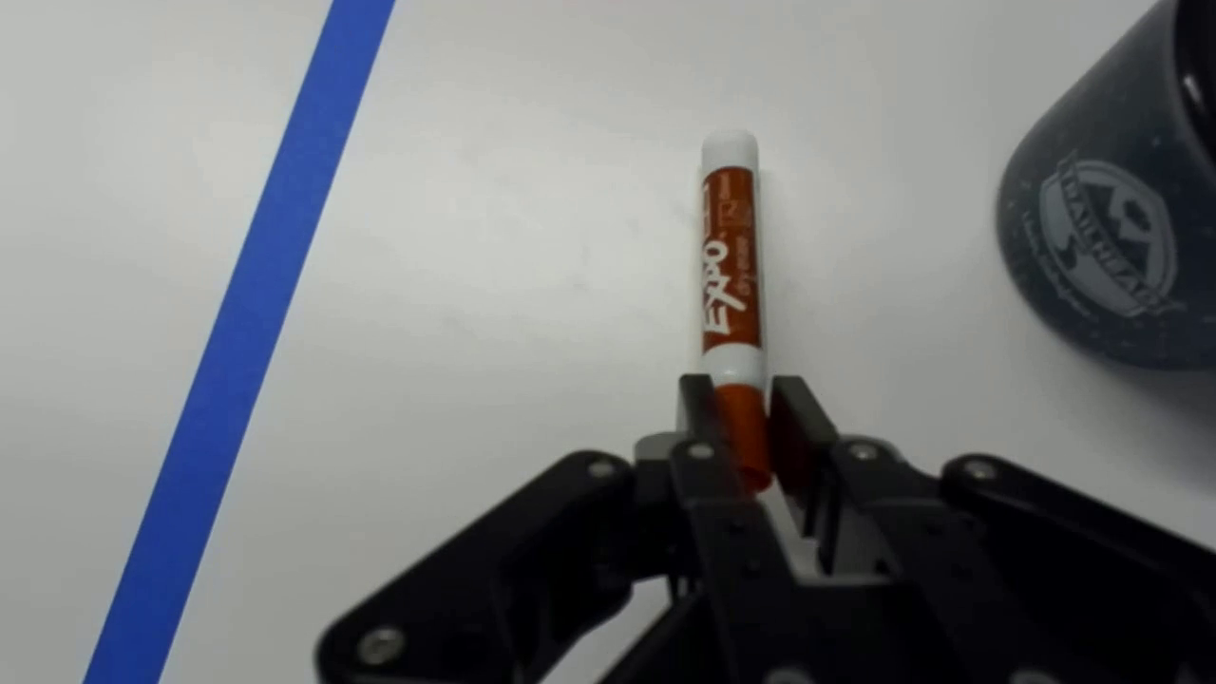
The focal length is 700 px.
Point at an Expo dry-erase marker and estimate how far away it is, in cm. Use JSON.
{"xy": [733, 257], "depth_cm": 19.1}
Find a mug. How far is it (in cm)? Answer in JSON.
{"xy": [1093, 237], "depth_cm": 18.7}
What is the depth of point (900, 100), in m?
0.24
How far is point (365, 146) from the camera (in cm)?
25.3
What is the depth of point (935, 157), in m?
0.24
